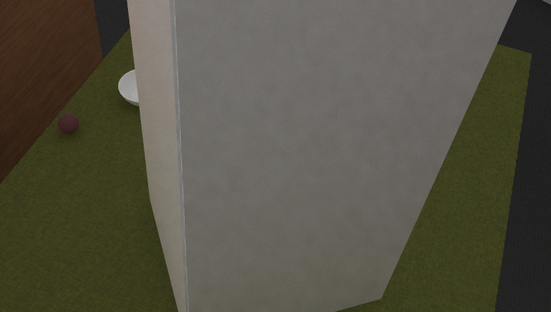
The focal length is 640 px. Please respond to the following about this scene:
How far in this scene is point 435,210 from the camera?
119.5 cm

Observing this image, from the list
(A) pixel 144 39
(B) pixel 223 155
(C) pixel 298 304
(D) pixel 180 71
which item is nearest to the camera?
(D) pixel 180 71

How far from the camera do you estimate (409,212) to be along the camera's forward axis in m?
0.86

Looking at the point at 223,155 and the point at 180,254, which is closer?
the point at 223,155

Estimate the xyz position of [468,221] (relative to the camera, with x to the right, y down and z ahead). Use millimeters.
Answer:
(359, 123, 1185)

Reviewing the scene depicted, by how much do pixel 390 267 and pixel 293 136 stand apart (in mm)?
414

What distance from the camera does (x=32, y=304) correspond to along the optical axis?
1.01 m

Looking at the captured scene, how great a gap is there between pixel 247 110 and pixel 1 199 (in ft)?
2.34

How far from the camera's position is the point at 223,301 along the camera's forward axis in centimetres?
88.7

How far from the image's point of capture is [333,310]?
1039 millimetres

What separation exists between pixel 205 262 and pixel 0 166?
1144 millimetres

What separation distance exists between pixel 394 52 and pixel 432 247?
0.62 meters

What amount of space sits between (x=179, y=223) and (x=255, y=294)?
0.711 ft

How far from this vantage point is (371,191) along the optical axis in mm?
787

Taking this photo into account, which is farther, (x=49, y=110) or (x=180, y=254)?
(x=49, y=110)

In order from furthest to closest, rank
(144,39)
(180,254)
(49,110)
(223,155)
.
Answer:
(49,110), (180,254), (144,39), (223,155)

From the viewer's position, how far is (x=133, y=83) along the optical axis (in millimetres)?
1322

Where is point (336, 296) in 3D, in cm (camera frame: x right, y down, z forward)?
(9.7, 22.1, 100.1)

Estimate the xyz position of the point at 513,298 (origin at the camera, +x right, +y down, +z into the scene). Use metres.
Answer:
(0.786, 0.469, 2.103)

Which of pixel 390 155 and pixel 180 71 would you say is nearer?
pixel 180 71

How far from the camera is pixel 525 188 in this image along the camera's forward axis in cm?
240.6

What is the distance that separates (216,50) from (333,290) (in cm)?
55.3

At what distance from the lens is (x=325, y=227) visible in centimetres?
81.9
